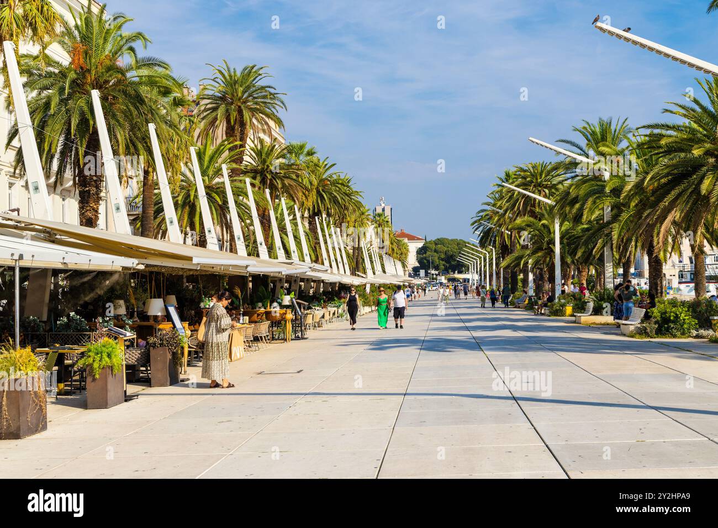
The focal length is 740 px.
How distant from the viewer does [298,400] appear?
11.3 m

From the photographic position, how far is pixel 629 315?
81.6 ft

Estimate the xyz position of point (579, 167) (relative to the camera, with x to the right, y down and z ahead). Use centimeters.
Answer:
(1041, -457, 3478)

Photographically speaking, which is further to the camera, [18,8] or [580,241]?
[580,241]

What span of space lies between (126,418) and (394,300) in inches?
807

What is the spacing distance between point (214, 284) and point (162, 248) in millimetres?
11776

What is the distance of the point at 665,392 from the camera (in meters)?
10.9

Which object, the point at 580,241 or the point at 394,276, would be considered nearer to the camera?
the point at 580,241

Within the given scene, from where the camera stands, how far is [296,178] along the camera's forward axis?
144ft

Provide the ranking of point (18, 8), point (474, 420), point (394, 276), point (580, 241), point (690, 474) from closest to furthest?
1. point (690, 474)
2. point (474, 420)
3. point (18, 8)
4. point (580, 241)
5. point (394, 276)

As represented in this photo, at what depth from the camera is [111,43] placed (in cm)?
2402

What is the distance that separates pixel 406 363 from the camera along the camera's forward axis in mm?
16156

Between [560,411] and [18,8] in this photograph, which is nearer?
[560,411]

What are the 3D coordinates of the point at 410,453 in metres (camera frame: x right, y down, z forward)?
(0.51, 1.88, 7.35)

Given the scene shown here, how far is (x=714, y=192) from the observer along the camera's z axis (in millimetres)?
18703

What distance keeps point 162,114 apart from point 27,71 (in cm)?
442

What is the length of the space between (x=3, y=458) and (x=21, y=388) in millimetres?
1318

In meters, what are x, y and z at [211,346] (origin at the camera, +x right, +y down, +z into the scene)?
(-2.58, 1.44, 12.91)

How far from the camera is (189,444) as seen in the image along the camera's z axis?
817cm

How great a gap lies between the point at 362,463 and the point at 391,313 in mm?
47801

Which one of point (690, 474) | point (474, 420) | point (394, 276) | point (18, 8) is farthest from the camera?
point (394, 276)

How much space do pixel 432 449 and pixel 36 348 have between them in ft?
30.0

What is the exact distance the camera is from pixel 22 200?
121 feet
